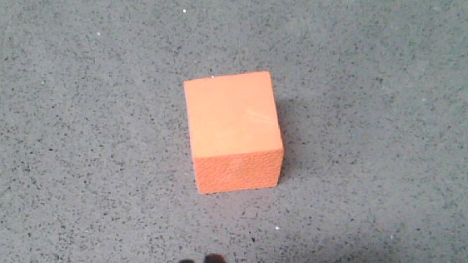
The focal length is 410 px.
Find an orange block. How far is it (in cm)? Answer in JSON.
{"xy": [233, 127], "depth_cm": 26.4}
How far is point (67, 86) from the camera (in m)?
0.36
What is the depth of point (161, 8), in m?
0.40
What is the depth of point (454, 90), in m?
0.34
